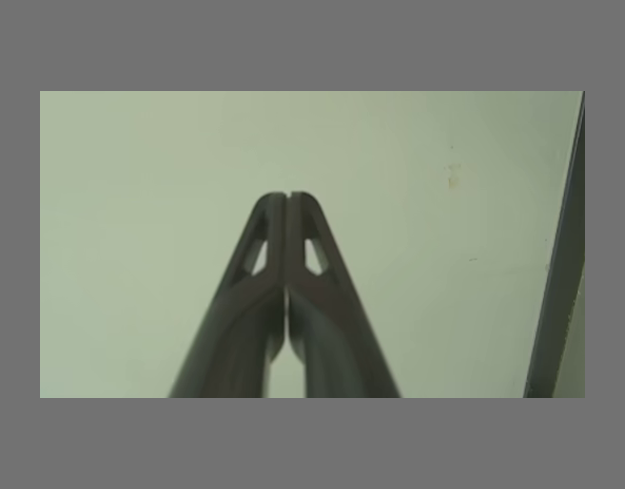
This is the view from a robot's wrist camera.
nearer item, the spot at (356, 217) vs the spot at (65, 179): spot at (65, 179)
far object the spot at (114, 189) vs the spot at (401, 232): spot at (401, 232)
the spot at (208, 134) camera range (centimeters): 59.3
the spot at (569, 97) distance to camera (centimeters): 65.5
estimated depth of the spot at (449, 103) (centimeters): 62.7
